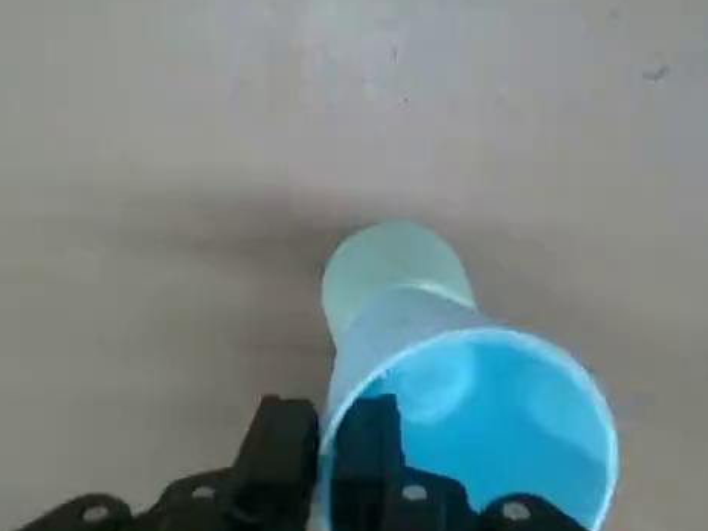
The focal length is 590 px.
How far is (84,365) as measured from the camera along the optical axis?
312 millimetres

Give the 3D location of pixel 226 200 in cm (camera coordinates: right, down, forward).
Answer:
(-6.3, -3.2, 29.4)

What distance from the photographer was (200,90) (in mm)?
281

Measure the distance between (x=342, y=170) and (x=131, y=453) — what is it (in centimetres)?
19.1

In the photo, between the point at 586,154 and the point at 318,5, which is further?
the point at 586,154

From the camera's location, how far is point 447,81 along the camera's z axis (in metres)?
0.28

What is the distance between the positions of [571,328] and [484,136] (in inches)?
4.50

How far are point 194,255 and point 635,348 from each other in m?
0.24

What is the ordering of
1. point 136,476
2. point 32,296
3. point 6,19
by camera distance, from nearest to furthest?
point 6,19 < point 32,296 < point 136,476

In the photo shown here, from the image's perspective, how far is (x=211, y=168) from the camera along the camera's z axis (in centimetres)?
29.0

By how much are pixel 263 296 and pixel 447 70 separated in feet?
0.48

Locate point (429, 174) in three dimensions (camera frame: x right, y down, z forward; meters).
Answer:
(0.038, -0.046, 0.294)

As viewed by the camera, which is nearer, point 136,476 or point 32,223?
point 32,223

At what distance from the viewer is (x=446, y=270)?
11.19 inches

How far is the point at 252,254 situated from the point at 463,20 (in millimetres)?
154

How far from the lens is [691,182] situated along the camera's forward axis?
0.30 meters

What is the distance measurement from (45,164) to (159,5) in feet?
0.31

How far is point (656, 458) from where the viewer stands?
33.7 cm

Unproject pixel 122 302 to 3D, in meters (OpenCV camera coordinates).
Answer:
(-0.118, 0.019, 0.304)

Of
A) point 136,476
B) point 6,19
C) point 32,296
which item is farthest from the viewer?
point 136,476

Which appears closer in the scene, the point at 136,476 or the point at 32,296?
the point at 32,296

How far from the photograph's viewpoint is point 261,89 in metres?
0.28

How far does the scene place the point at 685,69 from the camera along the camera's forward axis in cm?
28.6
